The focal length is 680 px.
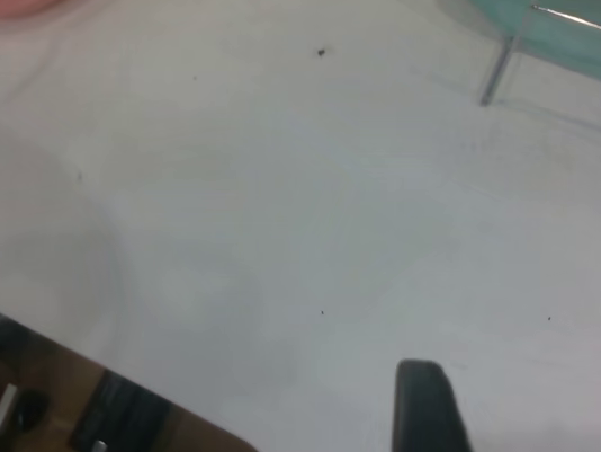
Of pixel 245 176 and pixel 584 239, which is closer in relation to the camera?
pixel 584 239

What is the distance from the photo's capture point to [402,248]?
1.344ft

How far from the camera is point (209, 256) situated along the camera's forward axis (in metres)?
0.432

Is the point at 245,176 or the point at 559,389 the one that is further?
the point at 245,176

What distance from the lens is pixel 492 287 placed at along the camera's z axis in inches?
15.48

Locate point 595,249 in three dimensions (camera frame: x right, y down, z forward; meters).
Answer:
(0.164, 0.013, 0.389)

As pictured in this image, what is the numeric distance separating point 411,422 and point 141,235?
36.5cm

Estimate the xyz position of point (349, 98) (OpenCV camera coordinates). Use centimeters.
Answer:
(3.2, -8.2, 44.6)

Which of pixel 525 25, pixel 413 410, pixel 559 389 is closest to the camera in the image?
pixel 413 410

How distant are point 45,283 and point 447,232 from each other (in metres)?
0.259

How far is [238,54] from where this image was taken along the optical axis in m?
0.471

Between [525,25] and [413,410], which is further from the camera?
[525,25]

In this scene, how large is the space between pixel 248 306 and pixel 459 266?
5.04 inches

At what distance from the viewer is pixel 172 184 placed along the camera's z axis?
0.451 m

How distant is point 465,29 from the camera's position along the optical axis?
0.444m

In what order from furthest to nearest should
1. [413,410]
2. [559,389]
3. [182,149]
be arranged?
[182,149]
[559,389]
[413,410]

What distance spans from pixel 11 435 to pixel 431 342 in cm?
133.1

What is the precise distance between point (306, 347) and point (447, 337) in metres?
0.081

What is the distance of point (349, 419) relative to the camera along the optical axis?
0.386 meters

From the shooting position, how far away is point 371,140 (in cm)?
43.4

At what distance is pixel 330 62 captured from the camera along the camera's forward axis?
17.96 inches

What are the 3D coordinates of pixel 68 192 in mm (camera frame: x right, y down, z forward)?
(-158, -23, 465)

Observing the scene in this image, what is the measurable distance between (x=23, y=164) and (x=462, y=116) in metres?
0.298
